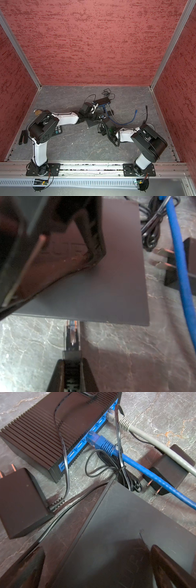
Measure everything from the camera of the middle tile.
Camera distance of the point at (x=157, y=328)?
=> 12.7 centimeters
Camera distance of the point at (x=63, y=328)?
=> 11.0 centimeters
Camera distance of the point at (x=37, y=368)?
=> 9.8 centimeters
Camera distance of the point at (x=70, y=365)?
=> 8.8 centimeters
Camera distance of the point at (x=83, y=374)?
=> 7.8 centimeters
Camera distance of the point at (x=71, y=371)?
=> 8.8 centimeters
